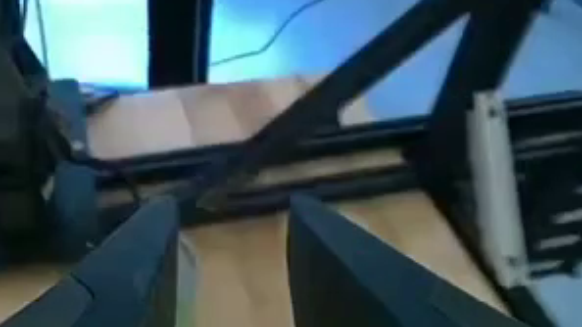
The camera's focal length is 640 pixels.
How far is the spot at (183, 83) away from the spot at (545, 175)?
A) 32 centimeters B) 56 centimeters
B
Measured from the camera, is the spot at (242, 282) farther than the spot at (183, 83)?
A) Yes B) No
B
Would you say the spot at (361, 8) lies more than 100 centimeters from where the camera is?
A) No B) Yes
B
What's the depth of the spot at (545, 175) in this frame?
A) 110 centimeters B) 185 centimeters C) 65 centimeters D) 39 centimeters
C
